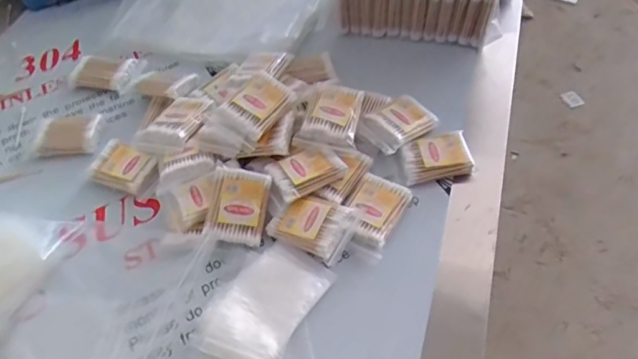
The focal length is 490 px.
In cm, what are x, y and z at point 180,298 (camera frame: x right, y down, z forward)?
(-13.2, 11.3, 47.0)

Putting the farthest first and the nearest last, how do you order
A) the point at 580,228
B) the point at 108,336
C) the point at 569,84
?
the point at 569,84
the point at 580,228
the point at 108,336

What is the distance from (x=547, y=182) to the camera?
110.1cm

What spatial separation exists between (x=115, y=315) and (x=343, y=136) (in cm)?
28.4

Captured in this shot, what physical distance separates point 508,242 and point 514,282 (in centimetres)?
8.5

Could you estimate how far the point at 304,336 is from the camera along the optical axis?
444mm

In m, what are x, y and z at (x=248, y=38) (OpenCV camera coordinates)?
(-0.094, -0.186, 0.653)

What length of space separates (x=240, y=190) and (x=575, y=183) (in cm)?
89.3

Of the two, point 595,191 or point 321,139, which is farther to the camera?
point 595,191

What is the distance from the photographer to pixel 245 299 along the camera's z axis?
0.447 m

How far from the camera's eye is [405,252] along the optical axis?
0.520m

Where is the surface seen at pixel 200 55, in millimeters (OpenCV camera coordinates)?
(-158, -166, 658)

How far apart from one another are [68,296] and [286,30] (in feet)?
1.289

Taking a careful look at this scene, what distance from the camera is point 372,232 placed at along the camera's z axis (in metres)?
0.488

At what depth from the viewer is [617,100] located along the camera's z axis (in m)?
1.223

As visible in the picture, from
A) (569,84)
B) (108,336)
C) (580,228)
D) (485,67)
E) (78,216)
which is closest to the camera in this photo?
(108,336)

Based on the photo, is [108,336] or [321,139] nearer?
[108,336]

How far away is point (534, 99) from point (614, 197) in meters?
0.278

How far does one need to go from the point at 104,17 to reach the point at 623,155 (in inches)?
43.78

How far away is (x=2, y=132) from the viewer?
2.021 feet

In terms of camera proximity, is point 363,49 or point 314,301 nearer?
point 314,301

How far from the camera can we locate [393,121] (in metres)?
0.548

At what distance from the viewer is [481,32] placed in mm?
633
